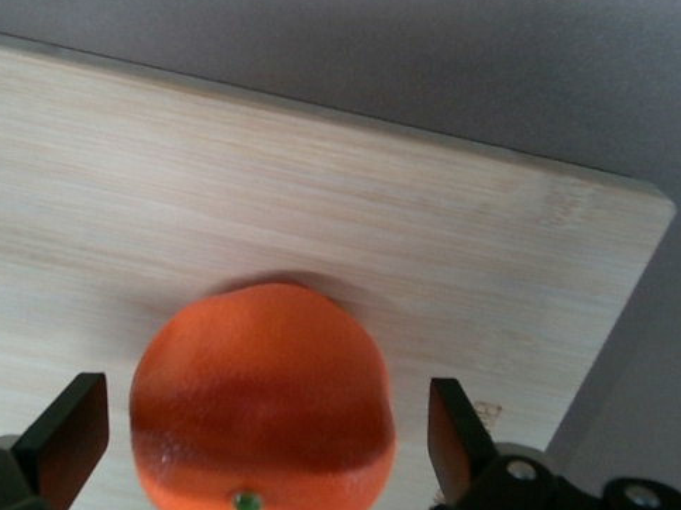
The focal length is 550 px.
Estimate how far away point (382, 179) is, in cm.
15.7
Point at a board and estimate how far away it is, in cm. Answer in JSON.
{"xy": [50, 197], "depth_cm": 16.5}
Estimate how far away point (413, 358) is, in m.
0.18
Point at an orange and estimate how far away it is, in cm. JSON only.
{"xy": [262, 420], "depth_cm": 12.9}
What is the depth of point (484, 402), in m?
0.19
